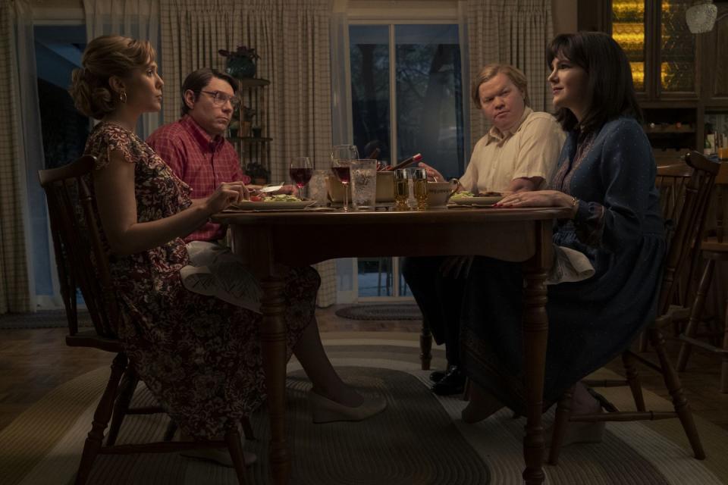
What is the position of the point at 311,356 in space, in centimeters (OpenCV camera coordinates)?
(-17, 36, 214)

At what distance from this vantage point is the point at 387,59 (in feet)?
17.3

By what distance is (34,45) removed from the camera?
475 cm

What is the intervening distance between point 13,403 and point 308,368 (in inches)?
47.8

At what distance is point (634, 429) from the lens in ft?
6.97

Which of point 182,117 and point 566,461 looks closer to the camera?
point 566,461

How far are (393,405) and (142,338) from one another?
1.05 m

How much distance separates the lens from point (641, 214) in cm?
178

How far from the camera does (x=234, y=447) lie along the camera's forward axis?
64.9 inches

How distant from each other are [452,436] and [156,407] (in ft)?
2.90

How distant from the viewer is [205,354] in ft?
5.44

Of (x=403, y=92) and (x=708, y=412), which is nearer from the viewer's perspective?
(x=708, y=412)

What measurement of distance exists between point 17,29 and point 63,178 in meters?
3.71

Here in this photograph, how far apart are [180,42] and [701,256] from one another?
350 centimetres

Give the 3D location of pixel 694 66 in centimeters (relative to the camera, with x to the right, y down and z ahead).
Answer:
(226, -121, 466)

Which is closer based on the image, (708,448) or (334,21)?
(708,448)

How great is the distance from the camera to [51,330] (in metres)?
4.05

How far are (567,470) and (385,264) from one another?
364 cm

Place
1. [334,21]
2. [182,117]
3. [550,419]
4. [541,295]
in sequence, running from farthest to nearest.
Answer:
[334,21] → [182,117] → [550,419] → [541,295]

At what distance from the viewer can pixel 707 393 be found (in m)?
2.51

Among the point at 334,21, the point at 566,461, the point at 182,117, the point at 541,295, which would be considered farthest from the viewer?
the point at 334,21

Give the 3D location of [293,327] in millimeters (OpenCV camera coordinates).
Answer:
(-196, 238, 1896)

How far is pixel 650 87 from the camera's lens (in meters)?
4.66
